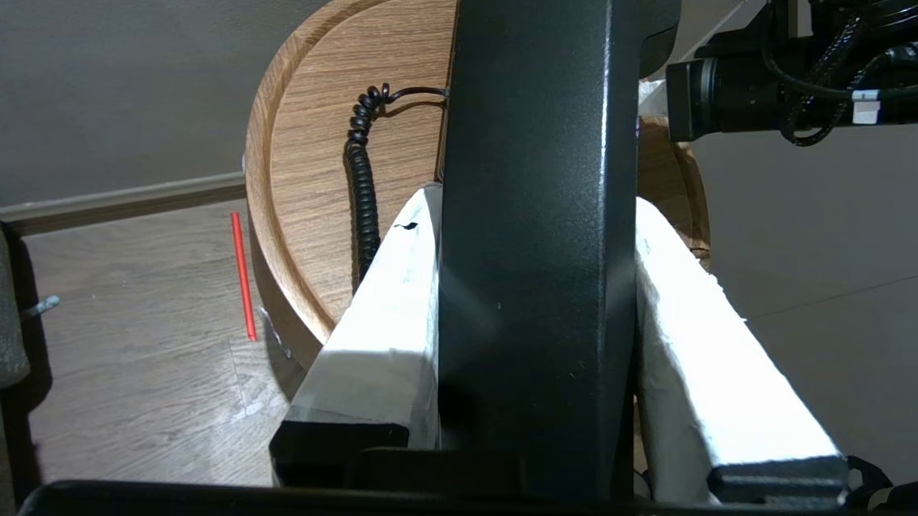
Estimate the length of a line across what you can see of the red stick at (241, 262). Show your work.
True size ≈ 24.7 cm
Edges: (234, 212), (252, 341)
Apparent size = √((252 - 234)² + (341 - 212)²) = 130 px
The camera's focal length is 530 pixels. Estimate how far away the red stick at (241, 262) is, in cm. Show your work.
Distance = focal length · true size / apparent size = 530 · 24.7 / 130 = 100.7 cm
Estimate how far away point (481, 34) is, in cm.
10.4
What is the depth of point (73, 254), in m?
0.89
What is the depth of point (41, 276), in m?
0.86
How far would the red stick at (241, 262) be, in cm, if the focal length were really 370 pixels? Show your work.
Distance = focal length · true size / apparent size = 370 · 24.7 / 130 = 70.3 cm
